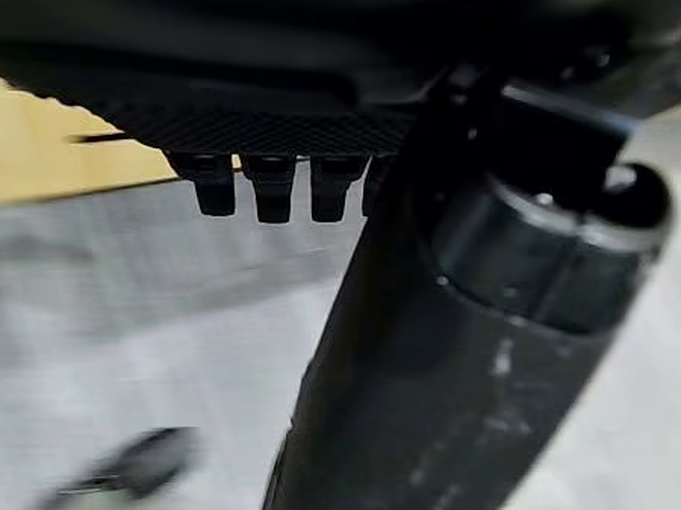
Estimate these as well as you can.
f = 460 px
| the spot at (365, 152) range from camera (centimeters) | 8.0 |
| the spot at (315, 258) range from camera (centimeters) | 80.2 |
| the spot at (211, 354) range from camera (centimeters) | 66.0 |
| the spot at (301, 147) range from camera (centimeters) | 8.0 |
| the spot at (283, 241) range from camera (centimeters) | 78.4 |
| the spot at (300, 465) range from camera (centimeters) | 7.1 |
| depth to the spot at (276, 147) (centimeters) | 8.0 |
